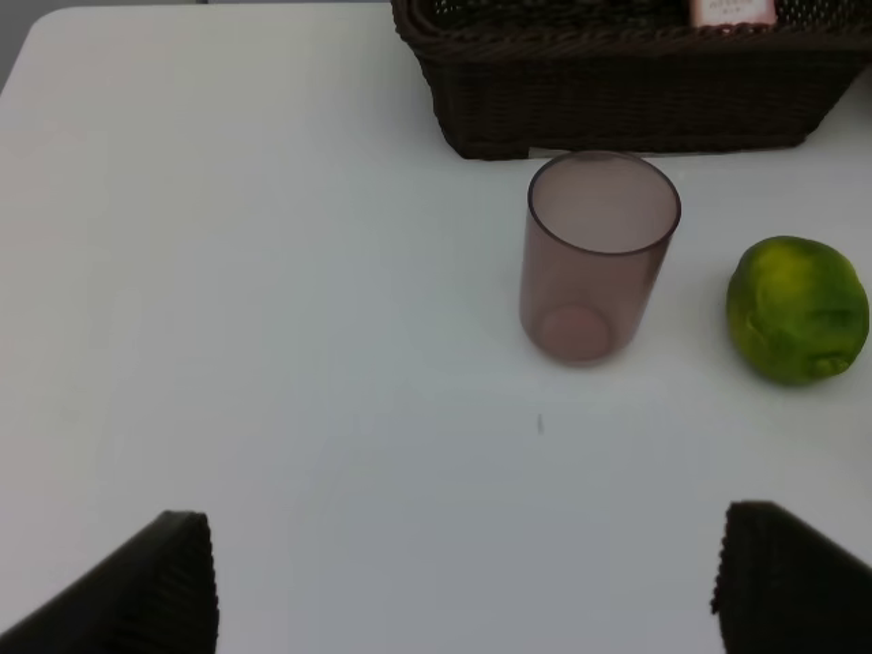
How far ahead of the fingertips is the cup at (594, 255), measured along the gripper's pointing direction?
23.7 cm

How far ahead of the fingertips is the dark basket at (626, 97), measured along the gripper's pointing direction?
39.7 cm

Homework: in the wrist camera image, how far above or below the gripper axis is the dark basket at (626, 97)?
Up: 1.1 cm

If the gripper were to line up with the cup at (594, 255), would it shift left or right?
Right

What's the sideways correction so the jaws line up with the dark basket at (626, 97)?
Right: 10.6 cm

